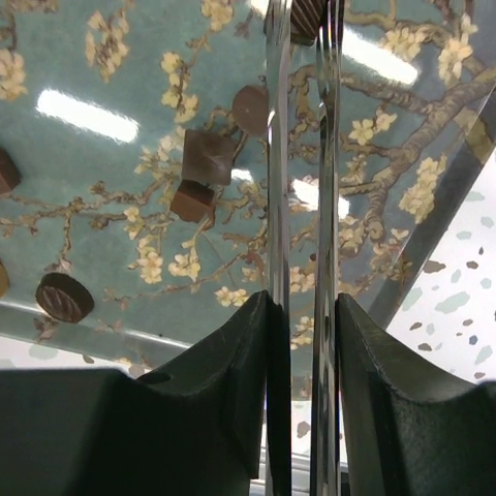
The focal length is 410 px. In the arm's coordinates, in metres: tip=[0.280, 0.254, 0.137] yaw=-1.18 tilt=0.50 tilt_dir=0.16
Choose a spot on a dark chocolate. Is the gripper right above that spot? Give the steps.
Dark chocolate: pixel (61, 295)
Going straight down, the gripper lands at: (281, 209)
Error right in the image ~ -0.140 m
Error up in the image ~ -0.047 m
Image right, in the arm's axes = (cos(yaw), sin(yaw)) = (cos(-1.18), sin(-1.18)) = (0.381, -0.925)
Image up, in the arm's axes = (-sin(yaw), cos(yaw)) = (0.925, 0.381)
Move = error right * image right + error up * image up = -0.140 * (0.381, -0.925) + (-0.047) * (0.925, 0.381) = (-0.097, 0.112) m
Target = tip + move = (0.280, 0.254) + (-0.097, 0.112) = (0.183, 0.366) m
Length of the move = sqrt((-0.097)**2 + 0.112**2) = 0.148 m
Lined up (within 0.02 m)? 0.148 >= 0.02, so no
